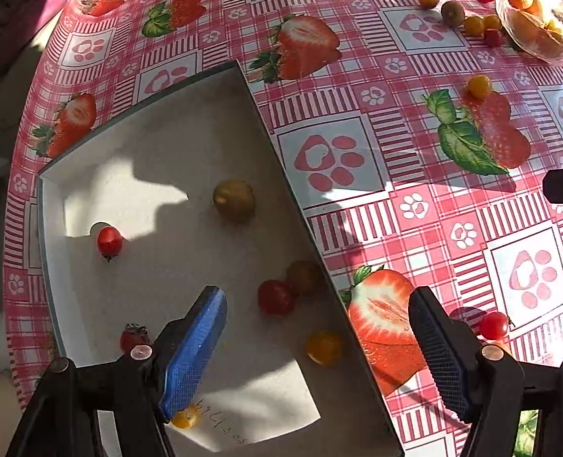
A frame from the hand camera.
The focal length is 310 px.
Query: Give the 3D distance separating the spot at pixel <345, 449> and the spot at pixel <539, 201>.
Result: 235 millimeters
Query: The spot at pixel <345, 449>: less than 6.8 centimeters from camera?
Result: no
